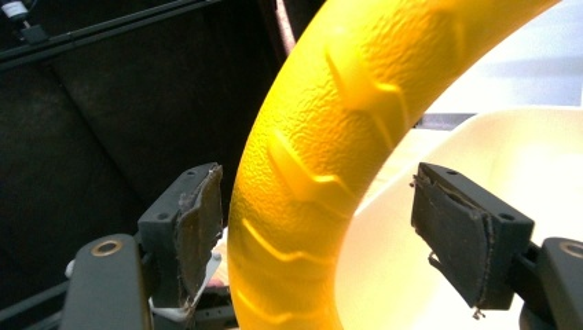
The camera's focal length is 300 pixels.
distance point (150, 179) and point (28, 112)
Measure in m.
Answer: approximately 0.397 meters
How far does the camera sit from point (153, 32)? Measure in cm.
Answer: approximately 99.4 centimeters
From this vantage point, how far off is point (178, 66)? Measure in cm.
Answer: approximately 106.5 centimeters
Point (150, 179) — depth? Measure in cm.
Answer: approximately 109.2 centimeters
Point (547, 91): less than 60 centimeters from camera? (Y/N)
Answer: N
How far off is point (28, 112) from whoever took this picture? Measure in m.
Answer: approximately 0.853 meters
